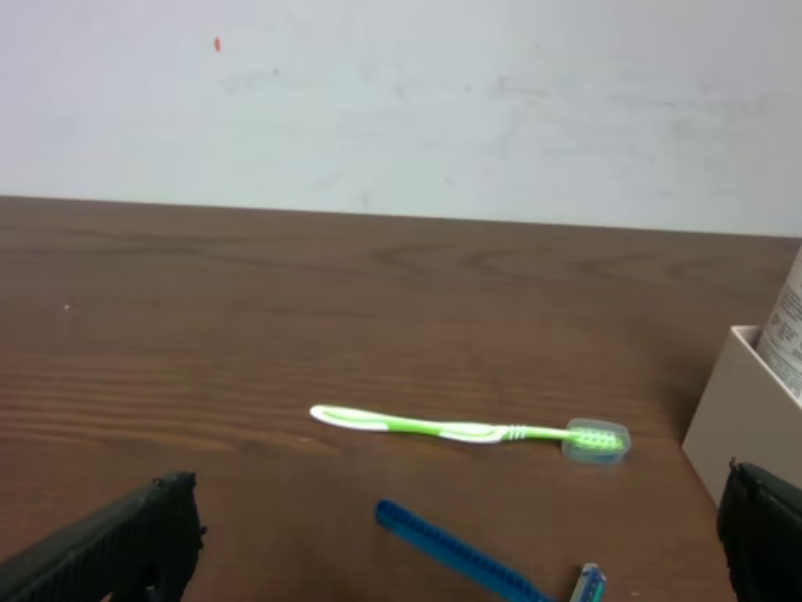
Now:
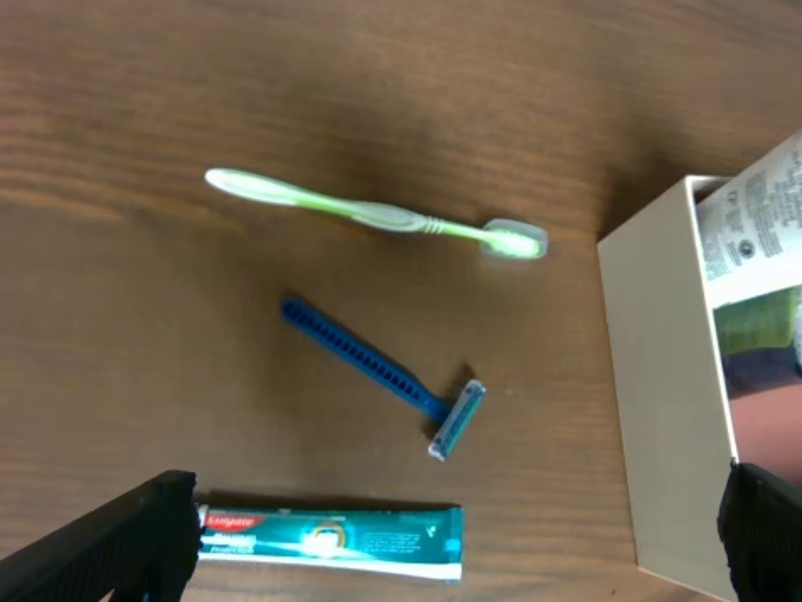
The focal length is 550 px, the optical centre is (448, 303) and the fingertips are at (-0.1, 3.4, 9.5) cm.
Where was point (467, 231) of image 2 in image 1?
[549, 432]
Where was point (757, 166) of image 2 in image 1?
[782, 290]
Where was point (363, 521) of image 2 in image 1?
out of view
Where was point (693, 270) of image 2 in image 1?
[781, 393]
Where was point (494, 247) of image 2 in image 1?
[578, 442]
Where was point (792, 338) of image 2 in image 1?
out of view
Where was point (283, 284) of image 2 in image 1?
[378, 495]
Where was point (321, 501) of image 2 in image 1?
out of view
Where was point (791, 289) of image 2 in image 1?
out of view
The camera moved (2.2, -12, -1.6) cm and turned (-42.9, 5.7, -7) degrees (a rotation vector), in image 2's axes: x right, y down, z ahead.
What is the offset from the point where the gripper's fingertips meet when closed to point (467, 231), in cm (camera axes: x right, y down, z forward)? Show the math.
Match in image 1: (549, 432)
Lens distortion: small
With the camera's turn undone = (549, 432) rotated by (42.9, -5.7, 7) degrees = (509, 1)
Parallax in y = 1 - 231 = -230 px
Pixels from centre = 1 - 303 = -302 px
Depth = (focal length * move down - pixels from centre * move ahead) / parallax = (550 * (-12) - (-302) * (-1.6)) / (-230) = (-6600 - 483.2) / (-230) = -7083.2 / (-230) = 30.8 cm
Right of the camera = (x - centre x) * depth / focal length = (467 - 448) * 30.8 / 550 = 1.1 cm
Down from the camera = (y - centre y) * depth / focal length = (231 - 303) * 30.8 / 550 = -4.0 cm
Offset = (right, down, depth) - fingertips = (1.1, -4.0, 30.8) - (-0.1, 3.4, 9.5) = (1.2, -7.4, 21.3) cm
Is that point where the fingertips would close? no
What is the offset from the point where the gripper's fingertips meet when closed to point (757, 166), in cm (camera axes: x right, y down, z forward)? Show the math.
Match in image 1: (782, 290)
Lens distortion: small
With the camera's turn undone = (782, 290) rotated by (42.9, -5.7, 7) degrees = (834, -151)
Parallax in y = -151 - 166 = -317 px
Pixels from centre = -151 - 303 = -454 px
Depth = (focal length * move down - pixels from centre * move ahead) / parallax = (550 * (-12) - (-454) * (-1.6)) / (-317) = (-6600 - 726.4) / (-317) = -7326.4 / (-317) = 23.1 cm
Right of the camera = (x - centre x) * depth / focal length = (757 - 448) * 23.1 / 550 = 13.0 cm
Down from the camera = (y - centre y) * depth / focal length = (166 - 303) * 23.1 / 550 = -5.8 cm
Offset = (right, down, depth) - fingertips = (13.0, -5.8, 23.1) - (-0.1, 3.4, 9.5) = (13.1, -9.2, 13.6) cm
Is that point where the fingertips would close? no
